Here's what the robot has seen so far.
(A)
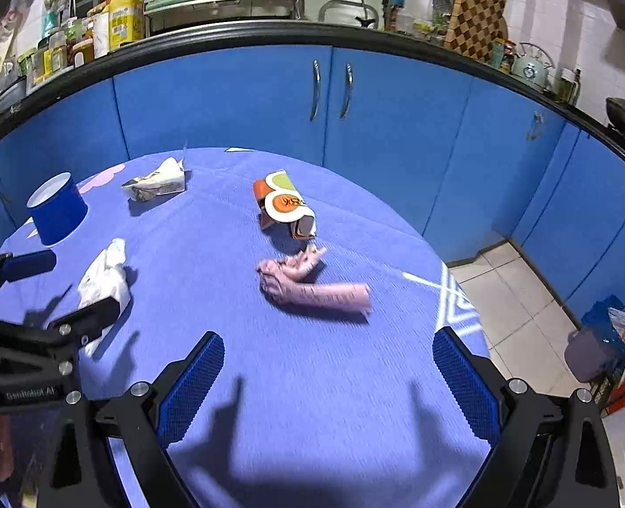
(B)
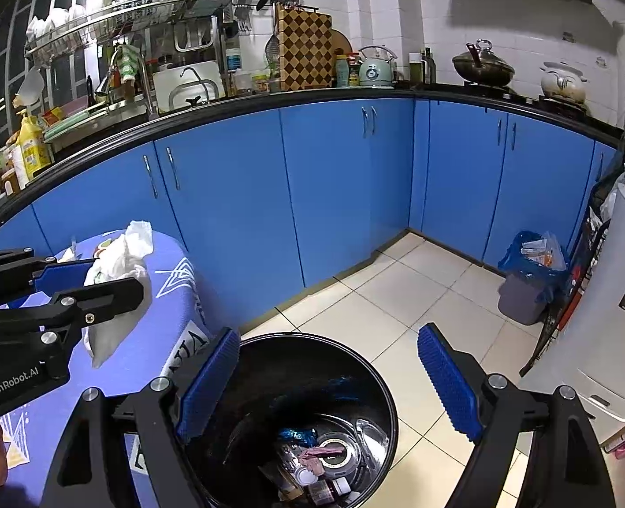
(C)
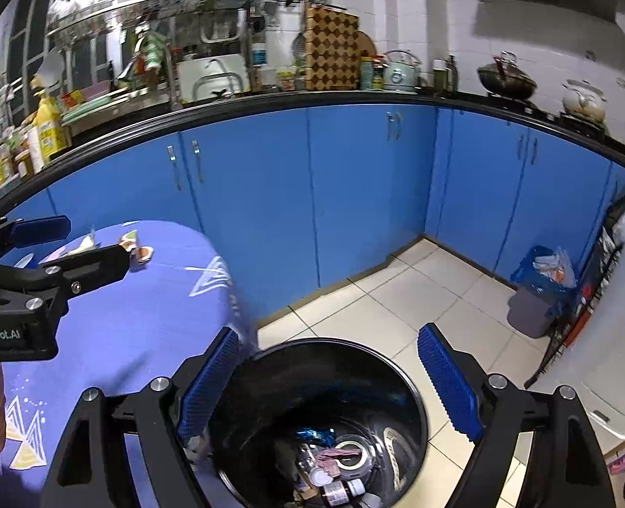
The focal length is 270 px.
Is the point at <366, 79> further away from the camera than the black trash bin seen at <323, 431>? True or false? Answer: True
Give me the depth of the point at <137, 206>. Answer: 55.7 centimeters
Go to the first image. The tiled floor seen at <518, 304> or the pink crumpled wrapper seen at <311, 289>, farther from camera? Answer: The tiled floor
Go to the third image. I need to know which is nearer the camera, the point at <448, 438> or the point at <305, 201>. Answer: The point at <448, 438>
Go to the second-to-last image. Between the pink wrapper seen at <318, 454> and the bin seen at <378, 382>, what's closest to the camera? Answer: The bin
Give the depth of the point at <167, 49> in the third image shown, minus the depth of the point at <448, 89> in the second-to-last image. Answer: -59.8 centimeters
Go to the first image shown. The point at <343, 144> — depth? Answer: 50.9 centimeters
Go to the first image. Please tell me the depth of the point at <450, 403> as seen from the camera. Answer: 12.9 centimeters
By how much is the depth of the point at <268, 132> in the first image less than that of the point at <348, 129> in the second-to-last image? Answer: 43.2 centimeters
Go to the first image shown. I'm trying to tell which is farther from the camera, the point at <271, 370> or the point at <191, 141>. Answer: The point at <191, 141>
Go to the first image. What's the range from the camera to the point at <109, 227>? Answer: 22.4 centimeters
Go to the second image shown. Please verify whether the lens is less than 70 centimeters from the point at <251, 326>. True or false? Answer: False
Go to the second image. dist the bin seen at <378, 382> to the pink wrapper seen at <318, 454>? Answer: 23.6 centimeters
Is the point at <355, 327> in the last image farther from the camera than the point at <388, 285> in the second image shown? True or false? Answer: False
